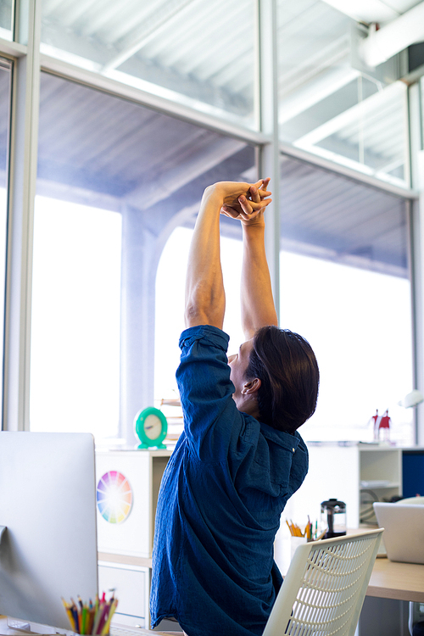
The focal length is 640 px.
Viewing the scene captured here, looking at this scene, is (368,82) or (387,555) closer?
(387,555)

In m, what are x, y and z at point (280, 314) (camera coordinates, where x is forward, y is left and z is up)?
(3.77, -0.40, 0.02)

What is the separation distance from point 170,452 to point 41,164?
142cm

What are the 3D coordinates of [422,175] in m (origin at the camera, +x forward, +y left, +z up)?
(5.10, -1.68, 1.14)

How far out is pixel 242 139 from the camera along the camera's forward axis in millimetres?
3801

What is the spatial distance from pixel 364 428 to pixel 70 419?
89.3 inches

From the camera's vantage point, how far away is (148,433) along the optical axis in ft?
8.89

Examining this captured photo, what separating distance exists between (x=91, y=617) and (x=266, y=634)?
1.06ft

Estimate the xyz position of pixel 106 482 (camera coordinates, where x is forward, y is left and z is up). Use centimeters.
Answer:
(264, 44, -68)

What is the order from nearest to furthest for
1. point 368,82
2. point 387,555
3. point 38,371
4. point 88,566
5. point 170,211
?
point 88,566 < point 387,555 < point 38,371 < point 170,211 < point 368,82

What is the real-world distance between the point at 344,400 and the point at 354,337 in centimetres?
47

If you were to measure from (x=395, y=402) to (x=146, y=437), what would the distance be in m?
2.60

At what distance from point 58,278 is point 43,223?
0.84 ft

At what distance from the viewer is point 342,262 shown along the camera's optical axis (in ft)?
14.9

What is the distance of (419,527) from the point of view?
84.3 inches

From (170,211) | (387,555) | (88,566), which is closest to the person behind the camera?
(88,566)

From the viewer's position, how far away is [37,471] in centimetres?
107

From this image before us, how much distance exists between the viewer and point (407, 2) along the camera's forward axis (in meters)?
4.49

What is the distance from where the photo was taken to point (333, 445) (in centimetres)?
368

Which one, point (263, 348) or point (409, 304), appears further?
point (409, 304)

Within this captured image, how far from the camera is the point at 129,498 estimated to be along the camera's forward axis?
2541 millimetres

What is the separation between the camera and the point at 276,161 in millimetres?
3857

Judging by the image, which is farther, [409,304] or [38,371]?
[409,304]
